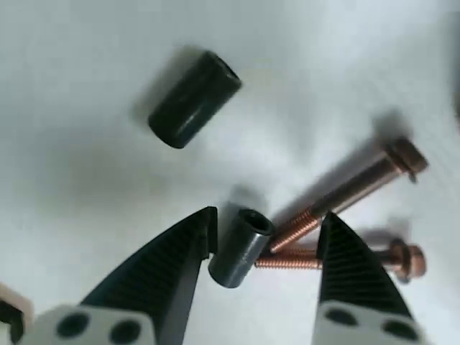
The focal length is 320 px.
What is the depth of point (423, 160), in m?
0.122
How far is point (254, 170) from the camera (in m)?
0.139
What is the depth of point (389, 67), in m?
0.122
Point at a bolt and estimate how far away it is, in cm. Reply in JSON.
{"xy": [399, 158], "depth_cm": 12.3}
